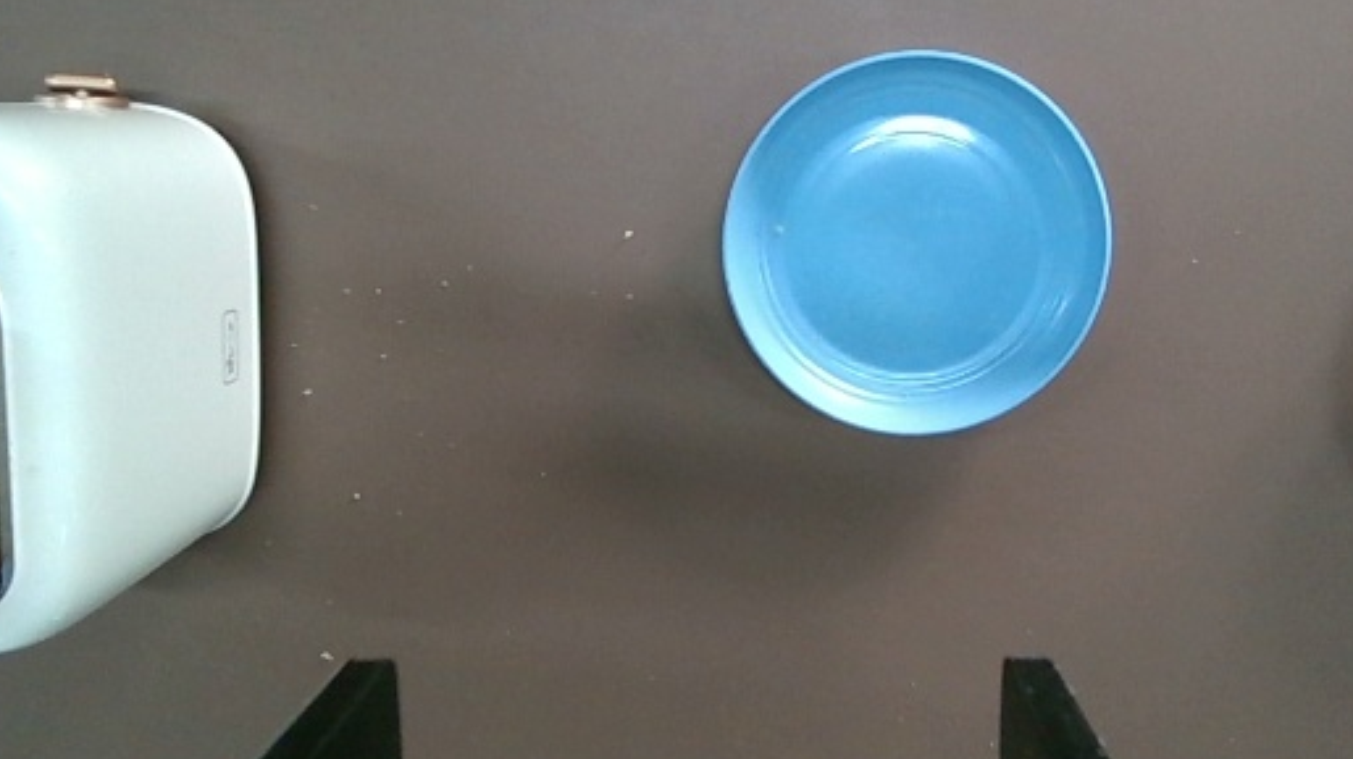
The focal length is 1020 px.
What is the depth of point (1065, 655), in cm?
58.7
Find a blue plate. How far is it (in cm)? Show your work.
Position in the image: (920, 206)
Edge pixels: (723, 241), (1109, 241)
Span in pixels = 1109 − 723 = 386 px
Actual span ≈ 19.7 cm
Distance from the camera = focal length × actual span / span in pixels = 1020 × 19.7 / 386 = 52.1 cm
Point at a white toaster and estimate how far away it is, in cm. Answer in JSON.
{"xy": [95, 216], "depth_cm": 40.8}
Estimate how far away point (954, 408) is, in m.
0.54
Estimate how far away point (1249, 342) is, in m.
0.55
